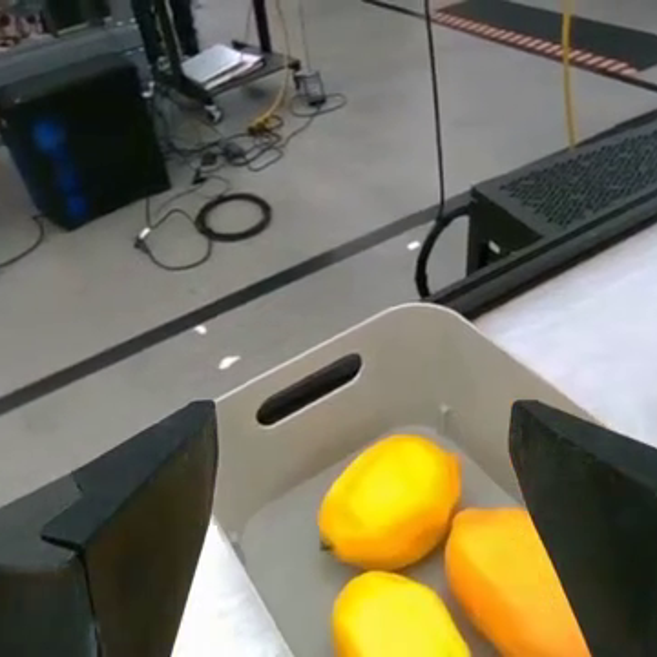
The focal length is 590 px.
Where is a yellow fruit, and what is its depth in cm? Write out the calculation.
Location: (391, 499)
Edges: (360, 565), (423, 439)
Apparent span = sqrt((423 - 360)^2 + (565 - 439)^2) = 141 px
Real span ≈ 6.1 cm
Depth = focal length * real span / apparent span = 590 * 6.1 / 141 = 25.5 cm
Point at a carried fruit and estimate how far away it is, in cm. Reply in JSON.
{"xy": [500, 573], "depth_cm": 21.8}
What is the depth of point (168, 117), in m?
2.876
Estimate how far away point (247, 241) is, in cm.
206.2
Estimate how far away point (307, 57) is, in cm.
328.3
